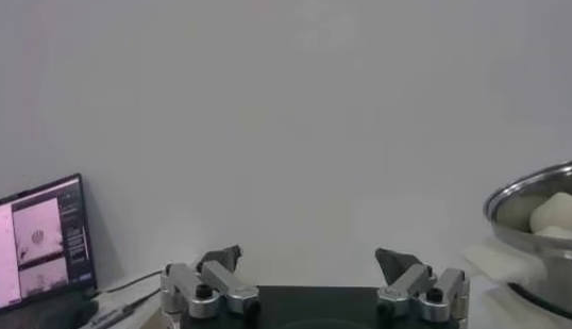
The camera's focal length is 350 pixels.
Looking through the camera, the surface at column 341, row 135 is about 0.687 m away.
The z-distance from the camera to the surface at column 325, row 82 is 0.683 m.
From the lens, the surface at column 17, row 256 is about 0.747 m away.
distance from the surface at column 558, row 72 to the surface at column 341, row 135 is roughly 0.402 m
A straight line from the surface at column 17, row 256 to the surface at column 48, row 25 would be 0.494 m long.
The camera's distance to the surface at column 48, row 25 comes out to 0.757 m.
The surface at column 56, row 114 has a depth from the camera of 0.768 m.
